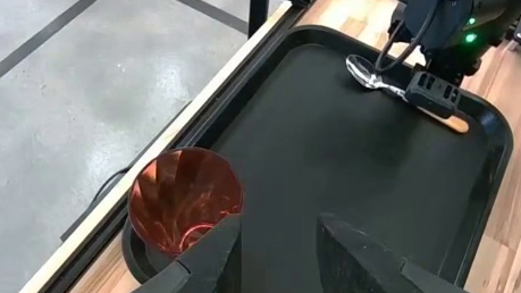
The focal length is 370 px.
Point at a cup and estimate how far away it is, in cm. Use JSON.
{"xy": [186, 200], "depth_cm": 34.6}
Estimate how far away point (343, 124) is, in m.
0.512
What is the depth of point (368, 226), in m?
0.444
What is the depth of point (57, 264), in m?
0.397
